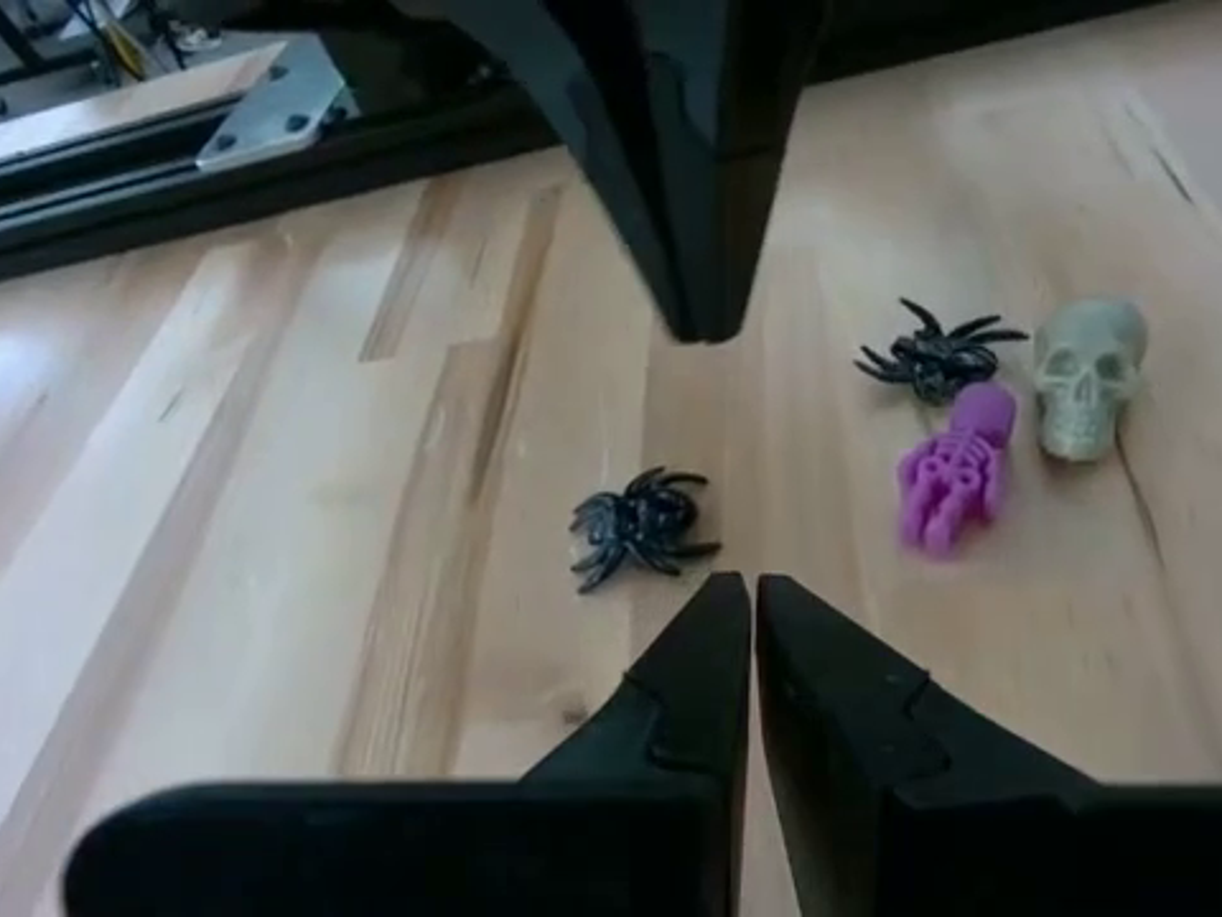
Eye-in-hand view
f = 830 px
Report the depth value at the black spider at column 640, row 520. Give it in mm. Roughly 167 millimetres
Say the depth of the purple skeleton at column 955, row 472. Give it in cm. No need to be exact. Roughly 15 centimetres
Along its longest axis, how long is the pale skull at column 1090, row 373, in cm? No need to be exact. Roughly 3 centimetres
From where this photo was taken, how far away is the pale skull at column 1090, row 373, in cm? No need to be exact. Roughly 15 centimetres
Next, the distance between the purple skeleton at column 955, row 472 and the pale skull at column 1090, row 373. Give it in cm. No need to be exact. Roughly 3 centimetres
